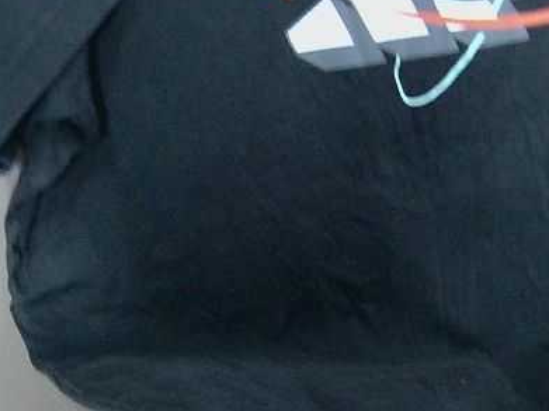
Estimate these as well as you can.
Is the camera more than 0.22 metres away from the point at (482, 178)? Answer yes or no.
Answer: yes
How far off is the point at (237, 247) from whoever took this picture? Round it.
Answer: 0.36 metres
Next: the point at (385, 178) or the point at (48, 317), which is closer to the camera?
Answer: the point at (48, 317)
Let me know the depth of the point at (472, 317). Round it.
Answer: 0.38 metres
What distance is the point at (326, 260) from the camera at? Round it.
Answer: 0.37 metres
Not the pixel distance, the real one: how far is the point at (301, 135) from the point at (472, 317)? Round it.
Answer: 0.14 metres
How far does the camera sit from the point at (301, 135)? Round it.
Answer: 0.38 metres
